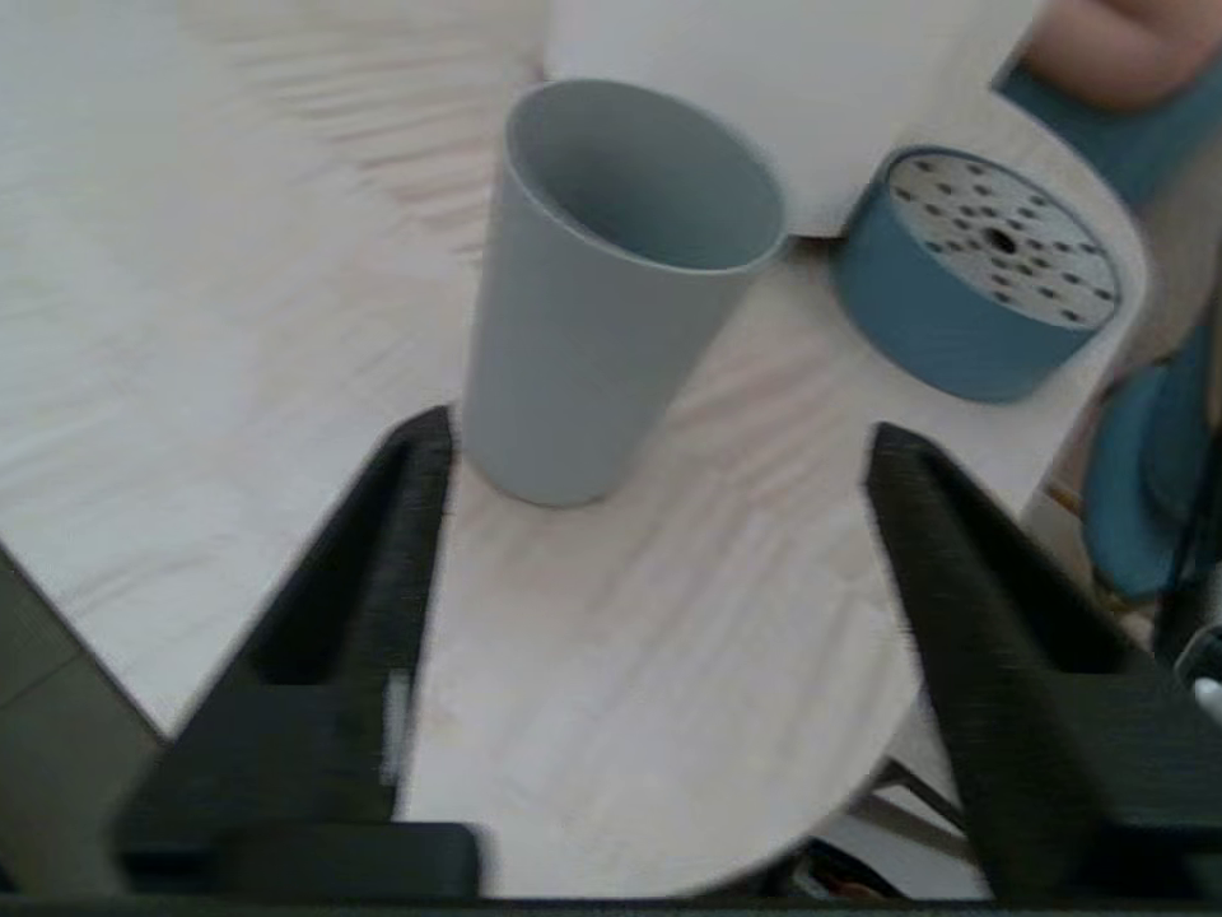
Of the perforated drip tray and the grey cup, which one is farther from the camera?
the perforated drip tray
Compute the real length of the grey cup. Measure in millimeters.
131 millimeters
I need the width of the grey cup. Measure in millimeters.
69 millimeters
